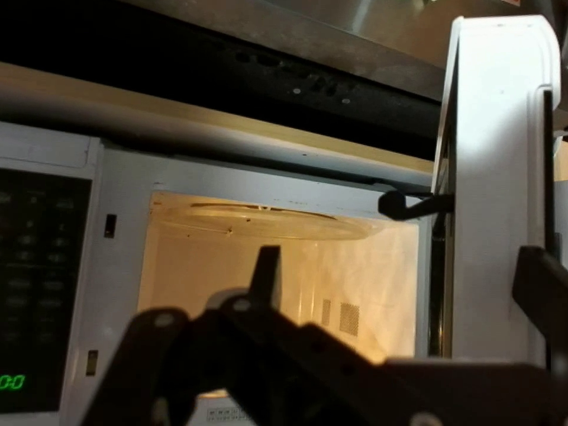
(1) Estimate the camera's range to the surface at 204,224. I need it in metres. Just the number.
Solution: 0.653
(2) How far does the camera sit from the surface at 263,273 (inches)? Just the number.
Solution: 5.3
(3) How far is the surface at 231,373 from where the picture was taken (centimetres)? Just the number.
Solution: 11.8
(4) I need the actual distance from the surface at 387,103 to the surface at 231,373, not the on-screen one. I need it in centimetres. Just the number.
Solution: 42.9
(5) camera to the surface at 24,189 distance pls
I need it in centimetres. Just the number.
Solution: 38.0
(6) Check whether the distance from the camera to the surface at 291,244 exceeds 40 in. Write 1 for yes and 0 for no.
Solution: 0
